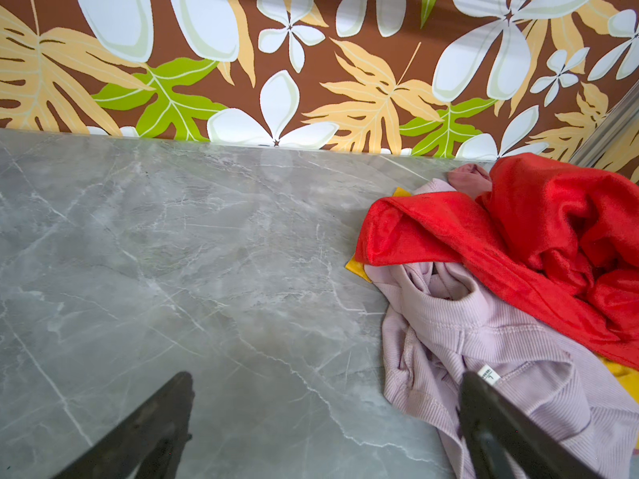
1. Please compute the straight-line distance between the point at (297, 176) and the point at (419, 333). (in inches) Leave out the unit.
11.0
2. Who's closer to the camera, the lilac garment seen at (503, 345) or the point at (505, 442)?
point at (505, 442)
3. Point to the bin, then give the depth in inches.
Not visible.
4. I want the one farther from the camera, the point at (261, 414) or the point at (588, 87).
point at (588, 87)
